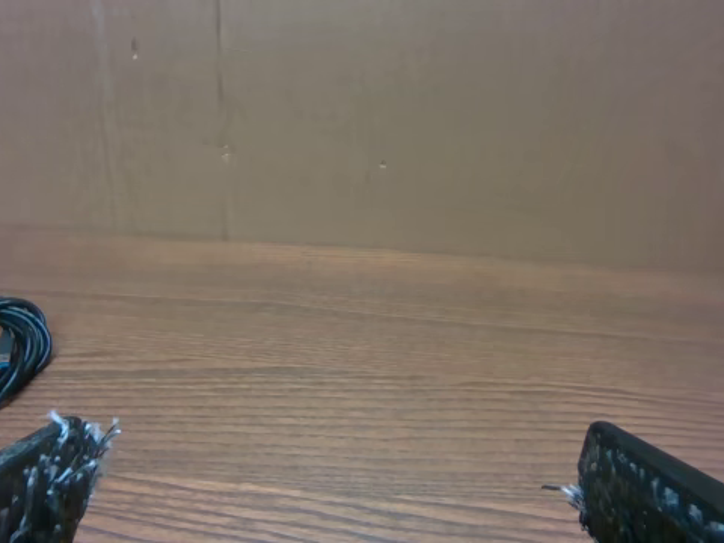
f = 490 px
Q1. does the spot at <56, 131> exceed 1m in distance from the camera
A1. No

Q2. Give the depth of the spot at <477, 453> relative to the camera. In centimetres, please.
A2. Somewhere near 33.5cm.

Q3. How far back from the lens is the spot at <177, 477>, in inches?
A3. Around 11.8in.

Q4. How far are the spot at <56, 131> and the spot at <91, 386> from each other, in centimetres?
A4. About 37.7cm, straight-line.

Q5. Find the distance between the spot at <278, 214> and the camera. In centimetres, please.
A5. 62.0cm from the camera.

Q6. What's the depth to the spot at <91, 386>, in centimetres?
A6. Estimated at 36.7cm.

